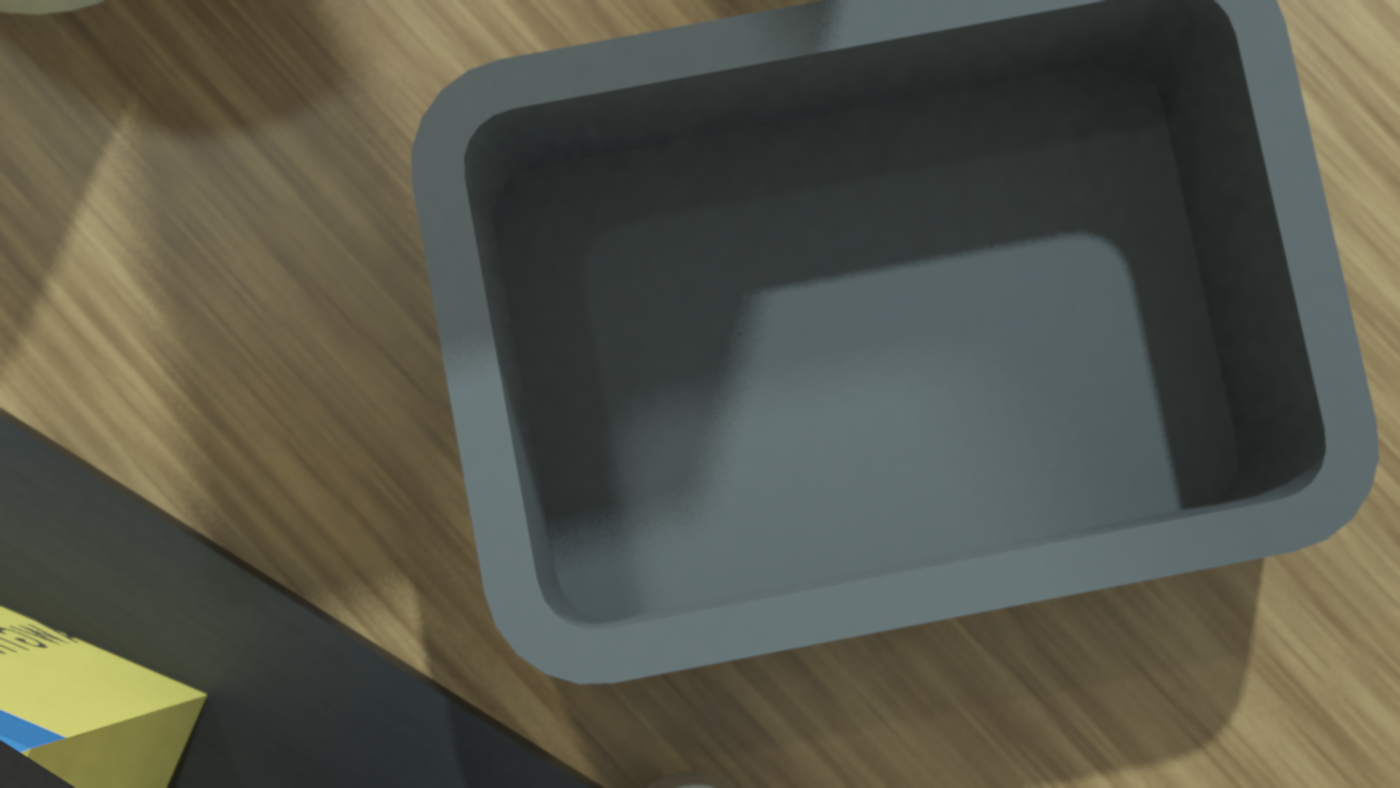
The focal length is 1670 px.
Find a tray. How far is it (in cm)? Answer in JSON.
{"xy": [883, 319], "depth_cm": 25.7}
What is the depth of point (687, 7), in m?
0.265
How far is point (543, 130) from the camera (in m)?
0.238
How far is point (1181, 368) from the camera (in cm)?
25.7
